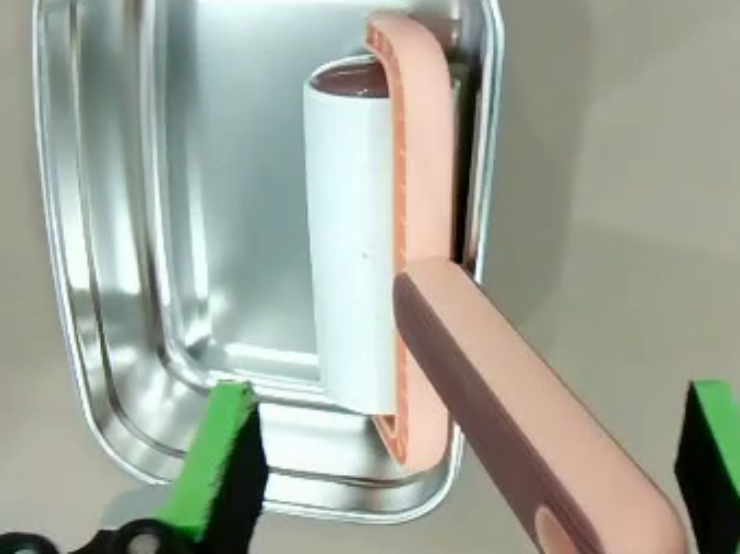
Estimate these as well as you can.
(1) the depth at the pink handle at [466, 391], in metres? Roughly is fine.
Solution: Roughly 0.16 metres.
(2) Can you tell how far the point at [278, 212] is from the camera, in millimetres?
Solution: Roughly 272 millimetres.
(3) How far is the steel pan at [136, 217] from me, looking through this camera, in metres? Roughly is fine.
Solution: Roughly 0.27 metres.
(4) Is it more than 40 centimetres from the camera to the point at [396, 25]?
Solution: No.
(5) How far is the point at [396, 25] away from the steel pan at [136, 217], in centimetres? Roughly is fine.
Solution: Roughly 12 centimetres.
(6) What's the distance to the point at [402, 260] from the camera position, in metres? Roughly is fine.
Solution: Roughly 0.20 metres.
